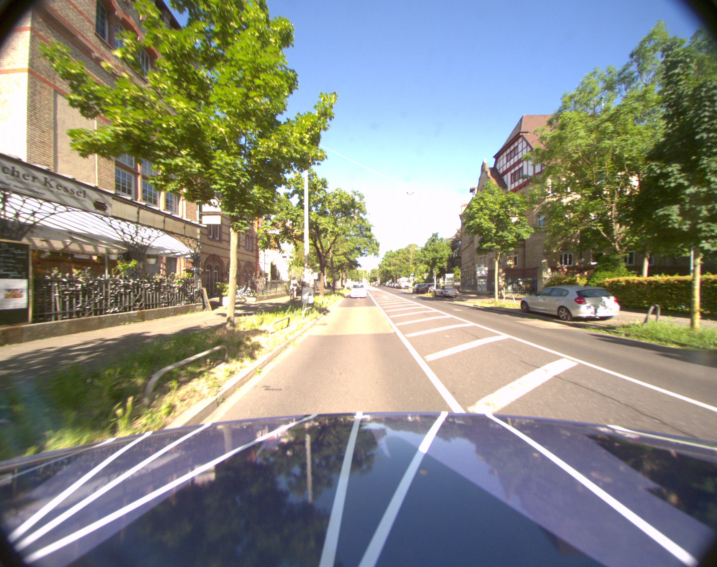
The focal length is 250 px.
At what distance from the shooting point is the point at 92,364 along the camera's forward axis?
4385 mm

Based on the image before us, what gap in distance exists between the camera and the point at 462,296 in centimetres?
2707

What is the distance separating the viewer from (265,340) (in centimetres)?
633

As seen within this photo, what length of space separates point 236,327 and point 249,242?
24.1 meters

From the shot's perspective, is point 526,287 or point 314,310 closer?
point 314,310

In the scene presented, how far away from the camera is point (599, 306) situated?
9.44 metres

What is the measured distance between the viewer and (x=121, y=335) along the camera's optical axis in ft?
21.6

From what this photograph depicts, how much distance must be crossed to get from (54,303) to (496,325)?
1280 centimetres

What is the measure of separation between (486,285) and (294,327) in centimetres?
2738

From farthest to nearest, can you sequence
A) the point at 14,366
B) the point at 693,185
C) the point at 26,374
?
the point at 693,185, the point at 14,366, the point at 26,374

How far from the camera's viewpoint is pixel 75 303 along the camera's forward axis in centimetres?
621

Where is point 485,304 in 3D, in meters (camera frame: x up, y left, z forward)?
(-1.27, -8.55, 17.12)

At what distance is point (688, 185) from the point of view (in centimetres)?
641

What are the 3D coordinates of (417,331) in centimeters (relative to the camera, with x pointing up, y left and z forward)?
(-149, -190, 825)

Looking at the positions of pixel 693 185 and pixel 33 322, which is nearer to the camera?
pixel 33 322

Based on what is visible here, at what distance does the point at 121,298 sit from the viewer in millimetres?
7404

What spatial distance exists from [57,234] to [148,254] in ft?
7.66

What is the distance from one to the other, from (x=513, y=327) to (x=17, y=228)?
13.7 m

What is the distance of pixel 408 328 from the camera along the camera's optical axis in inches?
351

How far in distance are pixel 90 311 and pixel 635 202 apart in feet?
51.3

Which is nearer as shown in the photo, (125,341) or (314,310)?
(125,341)

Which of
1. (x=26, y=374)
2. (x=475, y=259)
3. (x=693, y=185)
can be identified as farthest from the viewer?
(x=475, y=259)

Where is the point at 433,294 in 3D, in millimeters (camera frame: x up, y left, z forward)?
(-1022, -8903, 30537)
